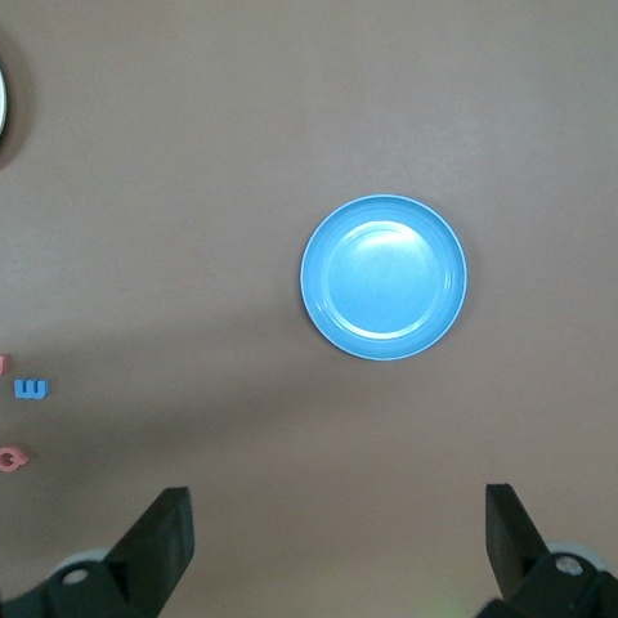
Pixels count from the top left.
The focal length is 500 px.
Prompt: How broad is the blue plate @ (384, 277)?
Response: 19.7 centimetres wide.

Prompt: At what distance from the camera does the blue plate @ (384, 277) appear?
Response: It's about 60.7 centimetres away.

